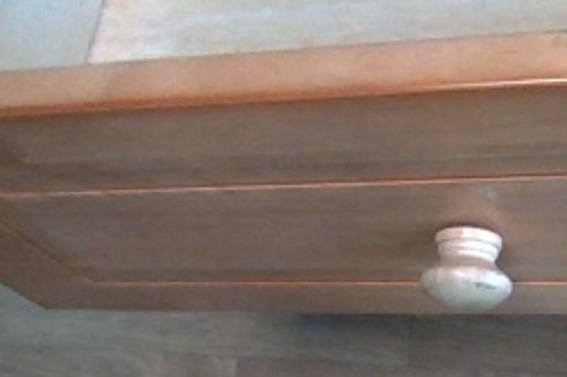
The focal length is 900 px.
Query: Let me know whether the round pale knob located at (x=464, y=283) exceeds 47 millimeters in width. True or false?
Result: false
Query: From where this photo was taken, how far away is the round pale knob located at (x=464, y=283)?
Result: 239 millimeters
